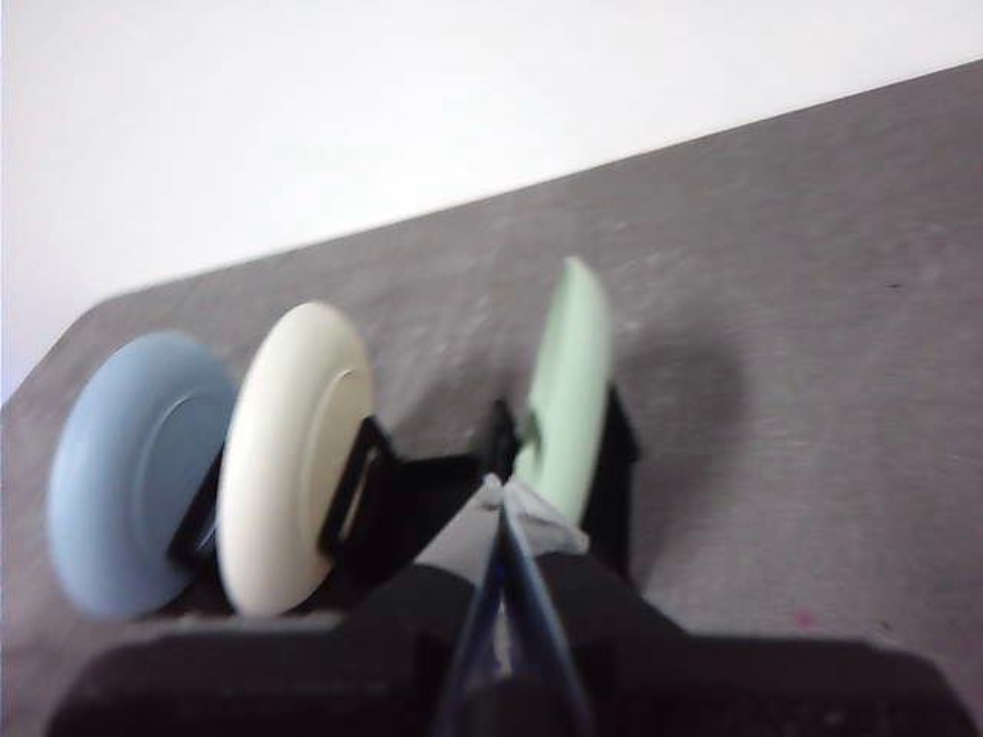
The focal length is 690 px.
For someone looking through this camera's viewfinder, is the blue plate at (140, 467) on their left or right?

left

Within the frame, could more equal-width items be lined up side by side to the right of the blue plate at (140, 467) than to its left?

yes

